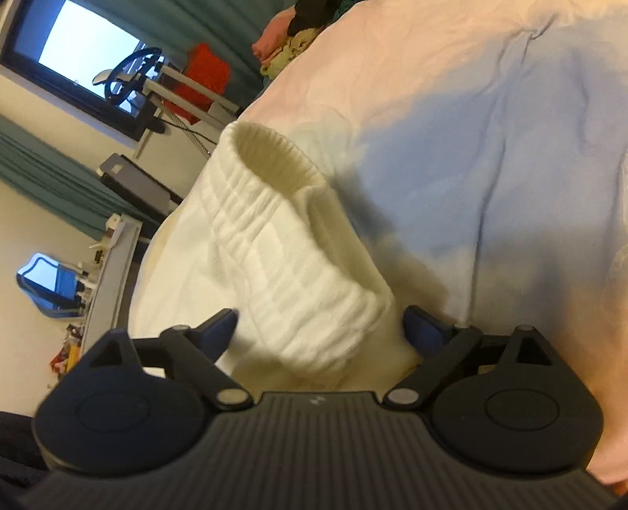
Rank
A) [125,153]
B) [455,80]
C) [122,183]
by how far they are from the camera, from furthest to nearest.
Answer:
[125,153] → [122,183] → [455,80]

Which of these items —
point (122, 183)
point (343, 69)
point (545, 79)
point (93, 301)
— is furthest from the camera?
point (93, 301)

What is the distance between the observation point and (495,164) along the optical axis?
15.0 centimetres

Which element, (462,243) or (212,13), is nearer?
(462,243)

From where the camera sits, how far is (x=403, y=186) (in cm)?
19.7

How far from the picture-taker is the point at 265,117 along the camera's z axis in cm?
41.1

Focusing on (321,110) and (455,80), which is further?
(321,110)

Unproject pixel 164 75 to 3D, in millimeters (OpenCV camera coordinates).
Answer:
(-653, -727, 945)

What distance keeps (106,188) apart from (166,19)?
114.2cm

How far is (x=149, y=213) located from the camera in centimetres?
100.0

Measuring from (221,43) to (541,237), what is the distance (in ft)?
5.219

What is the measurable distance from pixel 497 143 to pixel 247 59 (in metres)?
1.533

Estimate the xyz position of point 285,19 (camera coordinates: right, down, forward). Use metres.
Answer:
(-0.156, -1.033, 1.022)

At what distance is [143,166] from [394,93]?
6.232ft

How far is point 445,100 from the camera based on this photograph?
19.6 cm

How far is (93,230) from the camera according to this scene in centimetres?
169.6

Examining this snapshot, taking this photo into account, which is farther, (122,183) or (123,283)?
(123,283)

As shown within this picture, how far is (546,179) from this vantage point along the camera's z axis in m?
0.123

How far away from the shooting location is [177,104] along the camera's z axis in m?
0.899

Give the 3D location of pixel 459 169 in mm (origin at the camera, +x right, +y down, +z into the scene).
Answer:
(89, -50, 167)

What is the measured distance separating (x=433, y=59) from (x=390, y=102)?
0.218 ft

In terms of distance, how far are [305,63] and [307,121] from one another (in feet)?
0.508

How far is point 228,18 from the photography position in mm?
1086
